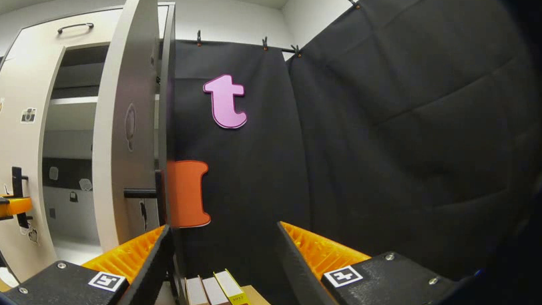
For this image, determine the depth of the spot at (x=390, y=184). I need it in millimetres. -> 692 mm
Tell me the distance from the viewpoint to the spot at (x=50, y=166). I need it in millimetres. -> 444 mm
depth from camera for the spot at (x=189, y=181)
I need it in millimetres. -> 751 mm
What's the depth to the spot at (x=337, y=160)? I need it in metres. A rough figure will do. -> 0.94 m
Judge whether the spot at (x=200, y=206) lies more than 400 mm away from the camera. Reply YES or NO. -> YES
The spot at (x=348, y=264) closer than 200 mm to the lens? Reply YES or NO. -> YES
